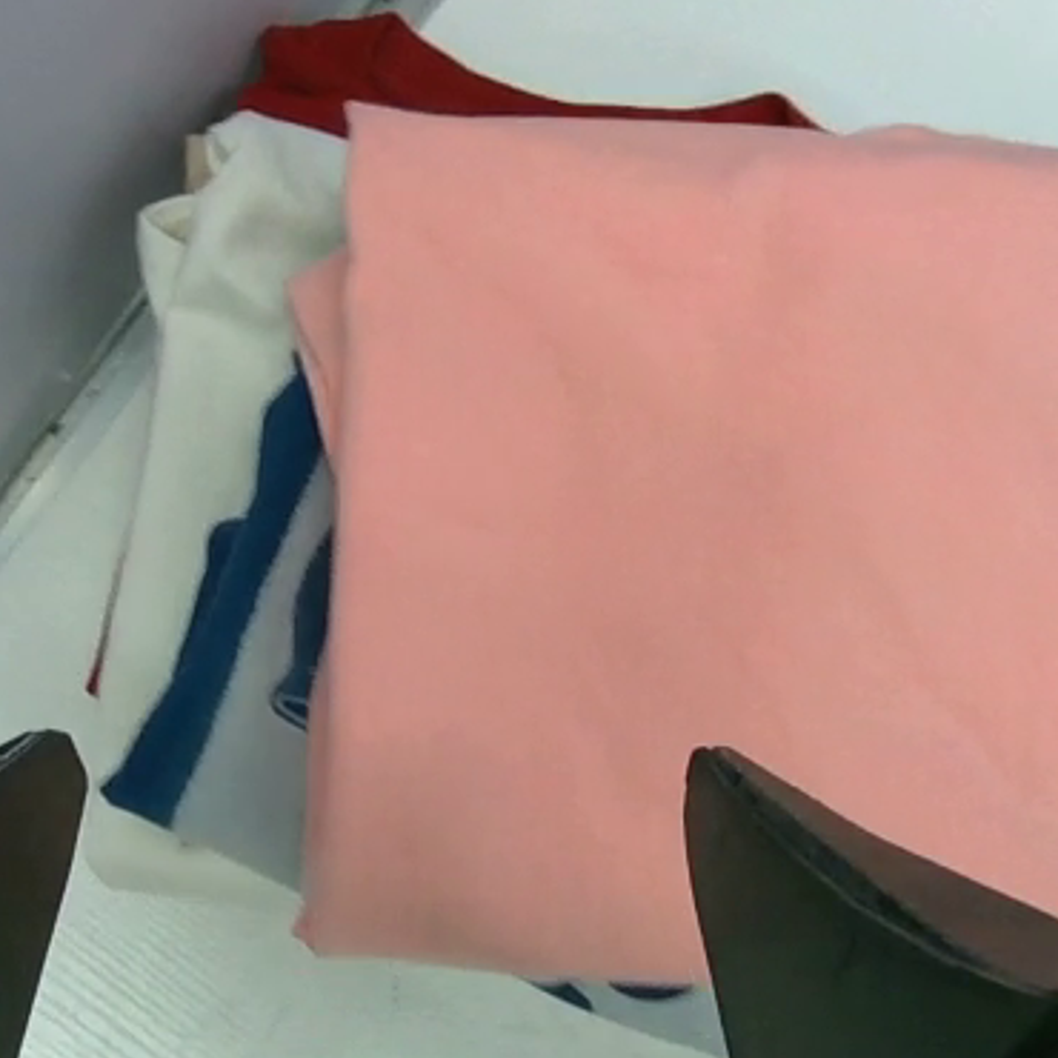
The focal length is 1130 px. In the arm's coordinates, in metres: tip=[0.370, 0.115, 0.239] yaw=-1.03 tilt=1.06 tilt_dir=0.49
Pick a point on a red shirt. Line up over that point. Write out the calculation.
Red shirt: at (367, 78)
Spot straight below the gripper: (351, 793)
Offset right in the image ≈ 0.003 m
Offset up in the image ≈ 0.246 m
Image right, in the arm's axes = (cos(yaw), sin(yaw)) = (cos(-1.03), sin(-1.03)) = (0.515, -0.857)
Image up, in the arm's axes = (-sin(yaw), cos(yaw)) = (0.857, 0.515)
Move = offset right · image right + offset up · image up = 0.003 · (0.515, -0.857) + 0.246 · (0.857, 0.515) = (0.212, 0.124) m
Target = tip + move = (0.370, 0.115) + (0.212, 0.124) = (0.582, 0.239) m
Distance to move = √(0.212² + 0.124²) = 0.246 m
Lined up before moving (within 0.02 m)? 0.246 ≥ 0.02, so no
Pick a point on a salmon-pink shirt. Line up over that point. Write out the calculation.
Salmon-pink shirt: at (764, 513)
Spot straight below the gripper: (351, 793)
Offset right in the image ≈ 0.096 m
Offset up in the image ≈ 0.067 m
Image right, in the arm's axes = (cos(yaw), sin(yaw)) = (cos(-1.03), sin(-1.03)) = (0.515, -0.857)
Image up, in the arm's axes = (-sin(yaw), cos(yaw)) = (0.857, 0.515)
Move = offset right · image right + offset up · image up = 0.096 · (0.515, -0.857) + 0.067 · (0.857, 0.515) = (0.107, -0.048) m
Target = tip + move = (0.370, 0.115) + (0.107, -0.048) = (0.477, 0.067) m
Distance to move = √(0.107² + (-0.048)²) = 0.117 m
Lined up before moving (within 0.02 m)? 0.117 ≥ 0.02, so no
